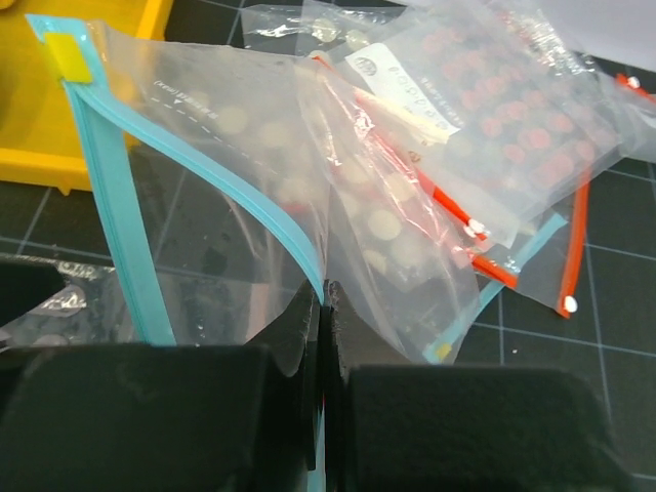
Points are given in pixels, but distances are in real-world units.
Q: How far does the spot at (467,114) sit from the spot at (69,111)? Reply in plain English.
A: A straight line from the spot at (69,111) to the spot at (467,114) would be 0.409 m long.
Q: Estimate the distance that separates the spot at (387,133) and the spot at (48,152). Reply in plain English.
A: Going straight from the spot at (387,133) to the spot at (48,152) covers 0.311 m.
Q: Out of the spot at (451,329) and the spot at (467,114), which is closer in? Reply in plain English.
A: Of the spot at (451,329) and the spot at (467,114), the camera is closer to the spot at (451,329).
